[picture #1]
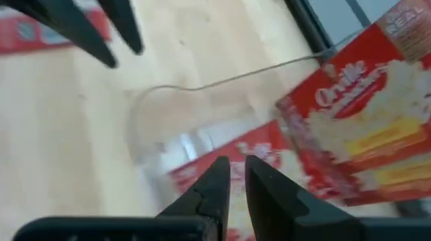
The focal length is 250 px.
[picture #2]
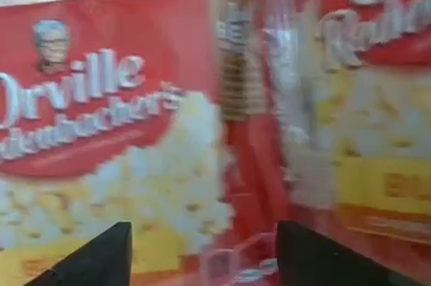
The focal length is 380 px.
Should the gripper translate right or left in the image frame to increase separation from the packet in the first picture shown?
left
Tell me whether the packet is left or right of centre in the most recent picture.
left
